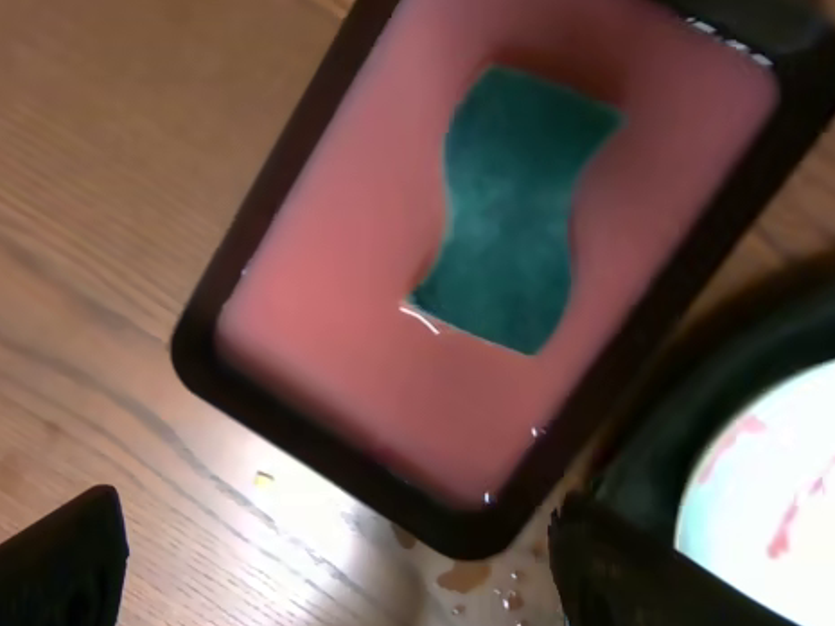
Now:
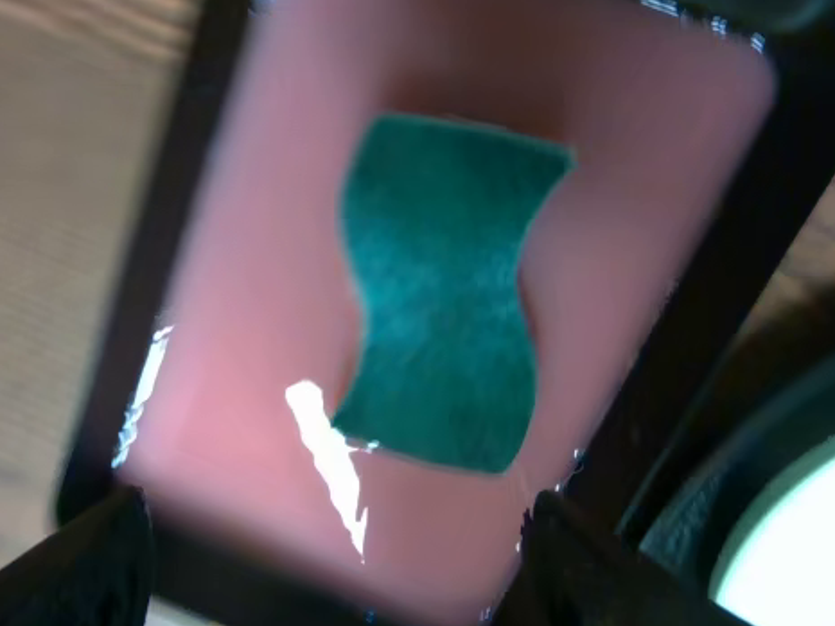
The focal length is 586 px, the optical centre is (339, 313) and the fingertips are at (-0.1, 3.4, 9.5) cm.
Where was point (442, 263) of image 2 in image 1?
[517, 183]
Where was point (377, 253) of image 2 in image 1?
[469, 168]
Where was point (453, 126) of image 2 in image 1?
[543, 82]
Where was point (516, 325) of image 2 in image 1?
[561, 243]
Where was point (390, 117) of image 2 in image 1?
[498, 68]
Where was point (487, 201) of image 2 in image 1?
[558, 141]
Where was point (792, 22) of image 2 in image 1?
[792, 48]
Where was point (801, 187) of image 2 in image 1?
[776, 171]
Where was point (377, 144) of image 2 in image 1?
[487, 85]
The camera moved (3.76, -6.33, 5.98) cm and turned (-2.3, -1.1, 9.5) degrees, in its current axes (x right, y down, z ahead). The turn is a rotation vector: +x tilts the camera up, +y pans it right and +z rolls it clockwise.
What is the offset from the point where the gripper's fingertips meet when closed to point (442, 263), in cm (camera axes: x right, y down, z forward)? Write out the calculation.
Match in image 1: (517, 183)
Lens distortion: small
Without the rotation = (517, 183) rotated by (2.3, 1.1, -9.5) degrees = (505, 128)
Parallax in y = 128 - 263 = -135 px
Pixels from centre = 128 - 313 = -185 px
Depth = (focal length × move down - pixels from centre × move ahead) / parallax = (586 × (-6.33) - (-185) × 5.98) / (-135) = (-3709.38 - (-1106.3)) / (-135) = -2603.08 / (-135) = 19.3 cm
Right of the camera = (x - centre x) × depth / focal length = (442 - 339) × 19.3 / 586 = 3.4 cm
Down from the camera = (y - centre y) × depth / focal length = (263 - 313) × 19.3 / 586 = -1.6 cm
Offset = (right, down, depth) - fingertips = (3.4, -1.6, 19.3) - (-0.1, 3.4, 9.5) = (3.5, -5.0, 9.8) cm
If I closed now, would that point be between the fingertips? no
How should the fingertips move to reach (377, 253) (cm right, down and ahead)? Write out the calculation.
Match in image 1: (469, 168)
Lens distortion: small
Without the rotation = (469, 168) rotated by (2.3, 1.1, -9.5) degrees = (454, 121)
Parallax in y = 121 - 253 = -132 px
Pixels from centre = 121 - 313 = -192 px
Depth = (focal length × move down - pixels from centre × move ahead) / parallax = (586 × (-6.33) - (-192) × 5.98) / (-132) = (-3709.38 - (-1148.16)) / (-132) = -2561.22 / (-132) = 19.4 cm
Right of the camera = (x - centre x) × depth / focal length = (377 - 339) × 19.4 / 586 = 1.3 cm
Down from the camera = (y - centre y) × depth / focal length = (253 - 313) × 19.4 / 586 = -2.0 cm
Offset = (right, down, depth) - fingertips = (1.3, -2.0, 19.4) - (-0.1, 3.4, 9.5) = (1.4, -5.4, 9.9) cm
If I closed now, would that point be between the fingertips? no
